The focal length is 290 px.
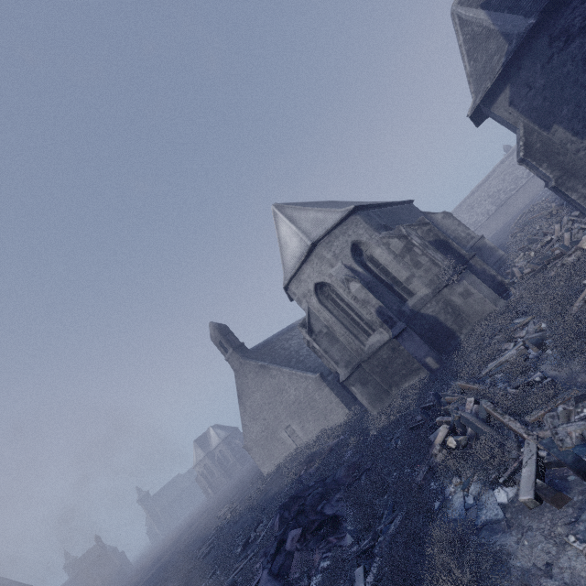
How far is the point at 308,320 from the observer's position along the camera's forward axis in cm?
1420

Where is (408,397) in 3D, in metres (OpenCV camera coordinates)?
(4.45, 4.03, 11.26)

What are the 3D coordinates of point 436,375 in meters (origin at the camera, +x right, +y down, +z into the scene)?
(5.21, 3.01, 10.66)

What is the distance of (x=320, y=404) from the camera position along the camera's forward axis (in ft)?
66.2

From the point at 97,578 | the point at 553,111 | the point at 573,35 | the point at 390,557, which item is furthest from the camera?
the point at 97,578

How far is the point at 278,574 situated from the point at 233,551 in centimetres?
794

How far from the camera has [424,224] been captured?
587 inches

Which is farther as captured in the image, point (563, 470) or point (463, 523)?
point (463, 523)

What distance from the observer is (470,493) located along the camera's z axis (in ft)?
16.4

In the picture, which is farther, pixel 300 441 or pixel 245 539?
pixel 300 441

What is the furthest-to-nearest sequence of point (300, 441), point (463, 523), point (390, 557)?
point (300, 441)
point (390, 557)
point (463, 523)

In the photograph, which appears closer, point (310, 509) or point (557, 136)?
point (310, 509)

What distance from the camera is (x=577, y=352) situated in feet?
17.3

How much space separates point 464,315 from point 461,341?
1.15 metres

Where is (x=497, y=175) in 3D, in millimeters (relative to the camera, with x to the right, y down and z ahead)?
(39876, -22927, 57094)

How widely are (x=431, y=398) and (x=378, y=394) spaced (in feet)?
15.5

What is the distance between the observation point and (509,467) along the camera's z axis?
175 inches

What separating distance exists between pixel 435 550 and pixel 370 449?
19.8ft

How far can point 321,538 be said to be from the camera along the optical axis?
7.55m

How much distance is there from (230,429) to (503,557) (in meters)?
79.0

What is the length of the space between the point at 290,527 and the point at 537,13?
19218 mm

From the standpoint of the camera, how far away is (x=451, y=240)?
14.4m

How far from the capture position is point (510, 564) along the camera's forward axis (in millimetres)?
3529
